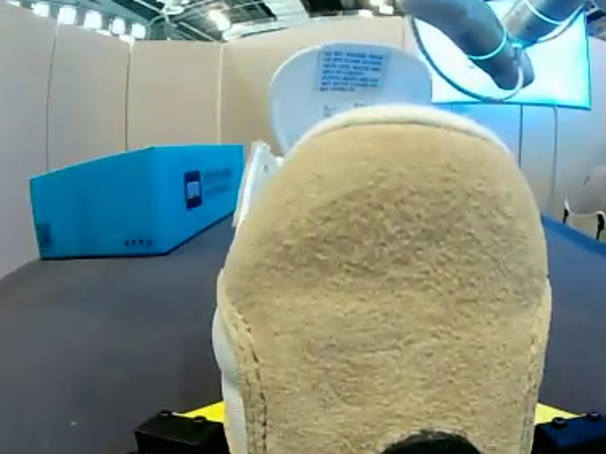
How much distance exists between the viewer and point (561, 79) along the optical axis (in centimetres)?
121.4

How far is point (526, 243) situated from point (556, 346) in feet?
0.585

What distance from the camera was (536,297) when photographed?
5.1 cm

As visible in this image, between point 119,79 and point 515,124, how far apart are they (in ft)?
8.995

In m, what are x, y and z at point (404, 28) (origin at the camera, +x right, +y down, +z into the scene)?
(0.627, -1.446, 2.064)

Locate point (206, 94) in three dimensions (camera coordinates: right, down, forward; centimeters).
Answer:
(-84.9, -110.6, 263.5)

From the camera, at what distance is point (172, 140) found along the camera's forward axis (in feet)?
8.280

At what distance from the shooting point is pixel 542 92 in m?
1.315

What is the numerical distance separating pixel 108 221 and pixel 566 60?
189.5 cm

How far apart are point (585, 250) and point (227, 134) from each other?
2761 mm

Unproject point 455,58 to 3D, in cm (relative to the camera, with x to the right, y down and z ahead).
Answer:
(81.9, -101.4, 166.9)

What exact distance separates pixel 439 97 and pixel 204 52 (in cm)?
191.9

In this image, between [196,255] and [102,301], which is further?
[196,255]

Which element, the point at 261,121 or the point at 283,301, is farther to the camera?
the point at 261,121

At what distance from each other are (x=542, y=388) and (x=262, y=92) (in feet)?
9.050

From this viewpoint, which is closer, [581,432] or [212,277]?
[581,432]

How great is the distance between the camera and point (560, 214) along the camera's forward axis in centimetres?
171.3

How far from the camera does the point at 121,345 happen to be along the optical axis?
21.4 centimetres

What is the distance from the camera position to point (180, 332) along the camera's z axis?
0.231m

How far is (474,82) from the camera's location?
1.605 meters

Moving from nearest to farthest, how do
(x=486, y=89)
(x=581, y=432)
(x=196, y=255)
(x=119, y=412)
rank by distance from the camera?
(x=581, y=432), (x=119, y=412), (x=196, y=255), (x=486, y=89)

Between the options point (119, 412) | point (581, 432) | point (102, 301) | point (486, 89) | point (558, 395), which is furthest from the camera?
point (486, 89)

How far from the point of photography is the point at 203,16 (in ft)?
17.945
